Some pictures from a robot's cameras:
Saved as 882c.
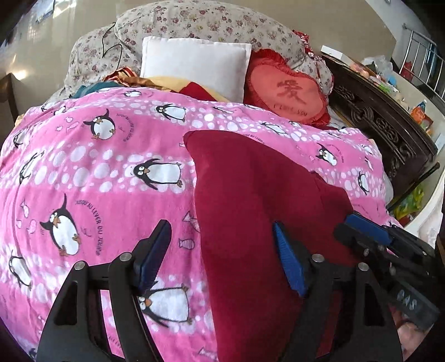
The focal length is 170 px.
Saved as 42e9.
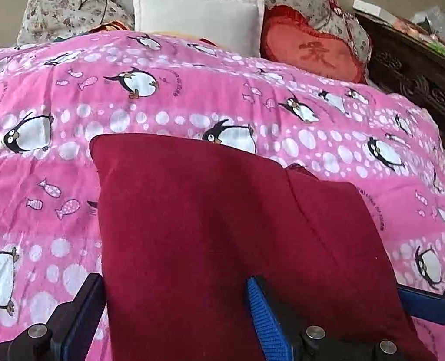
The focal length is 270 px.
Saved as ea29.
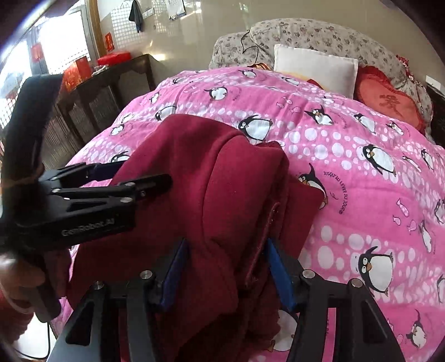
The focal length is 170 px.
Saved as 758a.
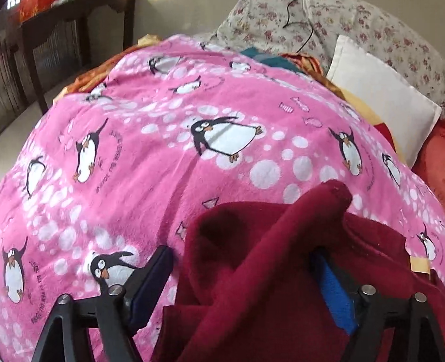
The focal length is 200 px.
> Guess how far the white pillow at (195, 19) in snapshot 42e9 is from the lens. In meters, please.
I'd estimate 0.668 m.
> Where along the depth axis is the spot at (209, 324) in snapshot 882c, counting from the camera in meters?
About 0.115 m from the camera.
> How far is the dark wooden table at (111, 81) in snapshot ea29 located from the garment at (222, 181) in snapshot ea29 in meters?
Estimated: 1.752 m.
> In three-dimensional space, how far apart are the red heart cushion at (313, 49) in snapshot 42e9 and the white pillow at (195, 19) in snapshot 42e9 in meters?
0.391 m or so.
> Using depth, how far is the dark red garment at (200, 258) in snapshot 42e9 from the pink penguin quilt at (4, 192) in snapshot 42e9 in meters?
About 0.167 m.
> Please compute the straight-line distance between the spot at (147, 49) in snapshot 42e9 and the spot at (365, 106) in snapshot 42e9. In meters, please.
Roughly 0.364 m.
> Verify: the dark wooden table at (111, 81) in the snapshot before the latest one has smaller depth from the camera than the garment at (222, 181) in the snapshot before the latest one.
no
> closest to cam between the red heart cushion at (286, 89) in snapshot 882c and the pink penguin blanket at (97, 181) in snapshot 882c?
Pretty sure it's the pink penguin blanket.
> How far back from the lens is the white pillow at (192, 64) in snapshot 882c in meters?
0.458 m.
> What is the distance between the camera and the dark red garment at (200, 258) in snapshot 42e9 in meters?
The dark red garment at (200, 258) in snapshot 42e9 sits about 0.107 m away.
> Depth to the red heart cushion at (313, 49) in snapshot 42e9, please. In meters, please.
The depth is 0.786 m.
